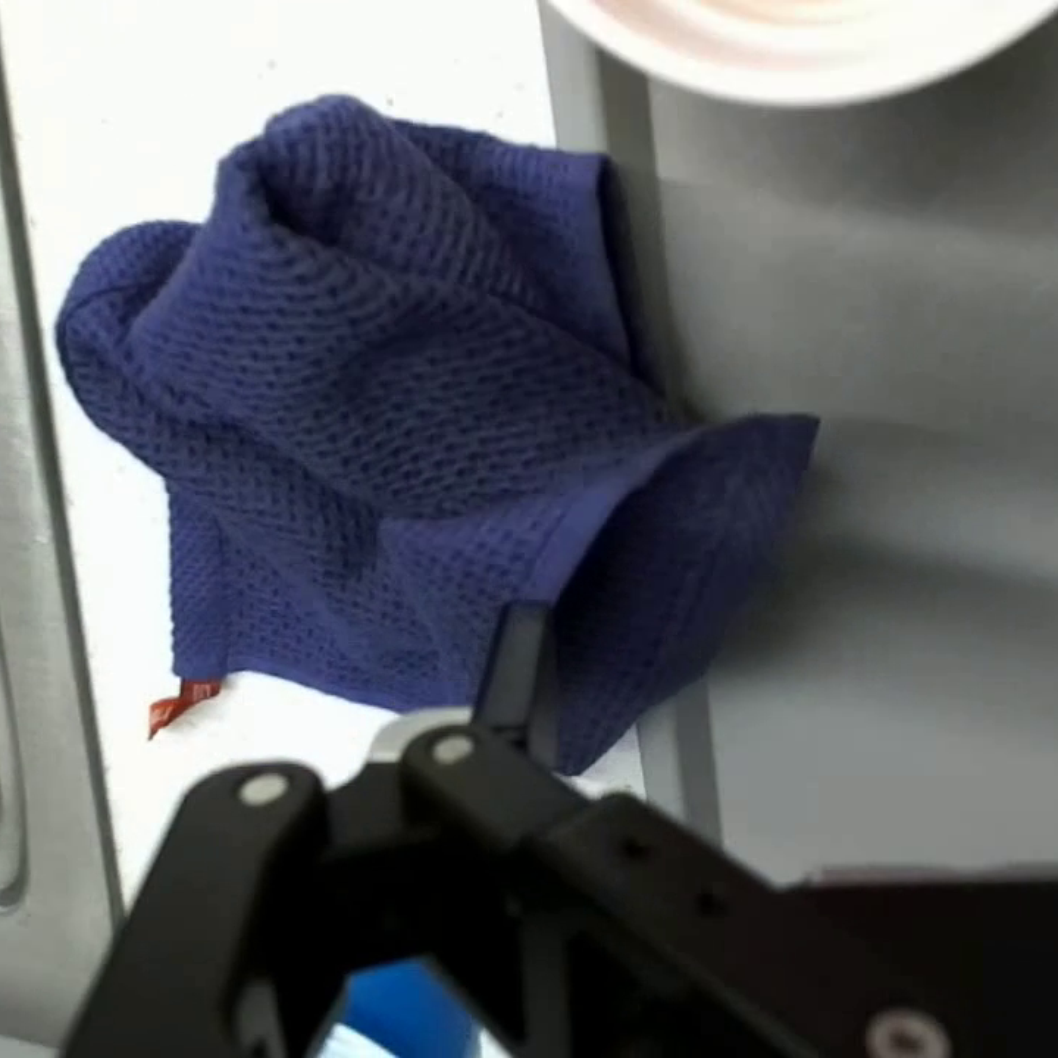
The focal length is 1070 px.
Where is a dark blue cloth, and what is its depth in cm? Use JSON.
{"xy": [353, 357], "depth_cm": 22.0}
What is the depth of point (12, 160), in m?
0.290
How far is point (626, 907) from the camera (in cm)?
8.3
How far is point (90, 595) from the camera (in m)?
0.357
